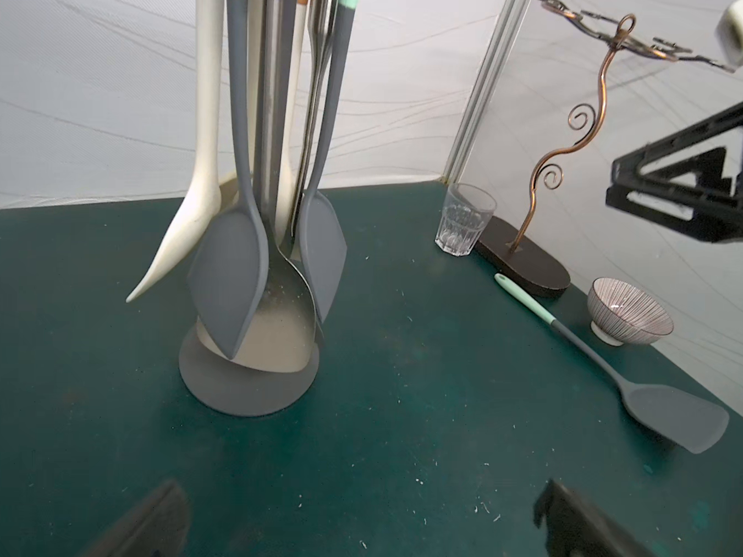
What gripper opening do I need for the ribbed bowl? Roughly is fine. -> 117 mm.
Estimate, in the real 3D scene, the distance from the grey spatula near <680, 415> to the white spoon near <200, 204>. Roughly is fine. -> 542 mm.
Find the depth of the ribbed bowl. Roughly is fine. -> 555 mm.
